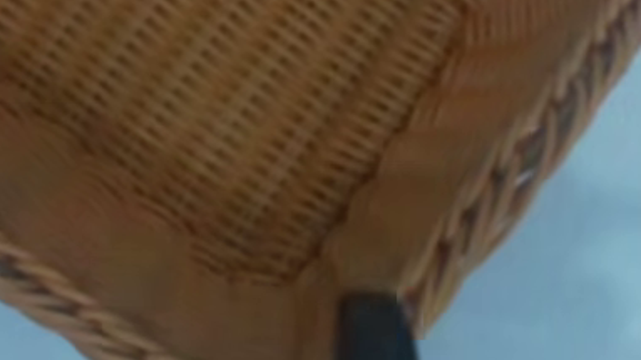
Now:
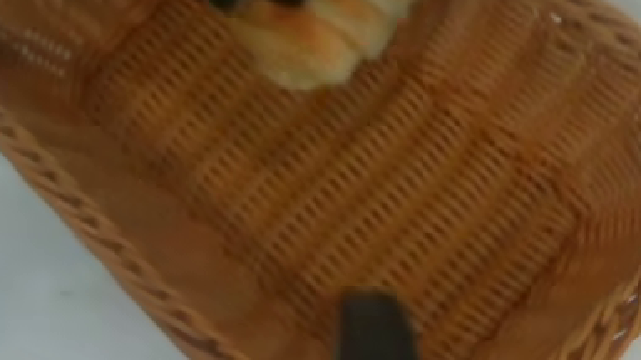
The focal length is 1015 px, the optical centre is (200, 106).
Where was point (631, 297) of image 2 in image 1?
[535, 129]
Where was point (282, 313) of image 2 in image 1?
[114, 182]
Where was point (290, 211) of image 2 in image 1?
[109, 52]
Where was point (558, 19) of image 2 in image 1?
out of view
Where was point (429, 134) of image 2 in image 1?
out of view
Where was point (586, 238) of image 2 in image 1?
[473, 37]
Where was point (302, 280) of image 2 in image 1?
[134, 136]
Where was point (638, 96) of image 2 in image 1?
out of view
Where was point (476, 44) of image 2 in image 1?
out of view
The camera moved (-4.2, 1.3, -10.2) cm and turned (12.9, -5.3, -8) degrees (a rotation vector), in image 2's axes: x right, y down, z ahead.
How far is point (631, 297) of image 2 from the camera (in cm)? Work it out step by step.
Match in image 1: (535, 129)
Lens distortion: small
Corrected for the turn = (535, 129) rotated by (-12.9, 5.3, 8) degrees = (634, 425)
Disparity in y = 425 - 297 = 128 px
Pixels from centre = 425 - 106 = 319 px
Depth = (focal length * move down - pixels from centre * move ahead) / disparity = (1015 * 1.3 - 319 * (-10.2)) / 128 = (1319.5 - (-3253.8)) / 128 = 4573.3 / 128 = 35.7 cm
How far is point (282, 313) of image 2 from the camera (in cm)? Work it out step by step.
Match in image 1: (114, 182)
Lens distortion: small
Corrected for the turn = (114, 182) rotated by (-12.9, 5.3, 8) degrees = (180, 412)
Disparity in x = 180 - 282 = -102 px
Pixels from centre = 180 - 200 = -20 px
Depth = (focal length * move right - pixels from centre * move ahead) / disparity = (1015 * (-4.2) - (-20) * (-10.2)) / (-102) = (-4263 - 204) / (-102) = -4467 / (-102) = 43.8 cm
